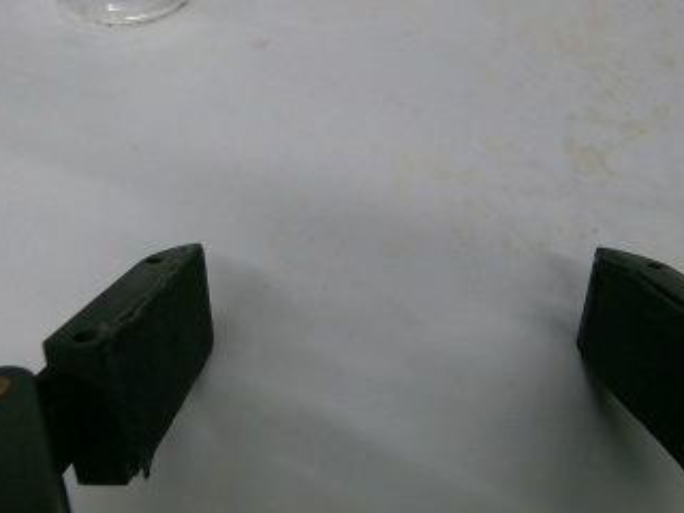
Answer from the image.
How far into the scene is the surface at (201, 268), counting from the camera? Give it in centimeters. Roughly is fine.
9 cm

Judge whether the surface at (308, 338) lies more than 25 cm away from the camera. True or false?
false

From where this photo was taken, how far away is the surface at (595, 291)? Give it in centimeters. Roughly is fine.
8 cm

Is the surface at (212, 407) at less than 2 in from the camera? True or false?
false

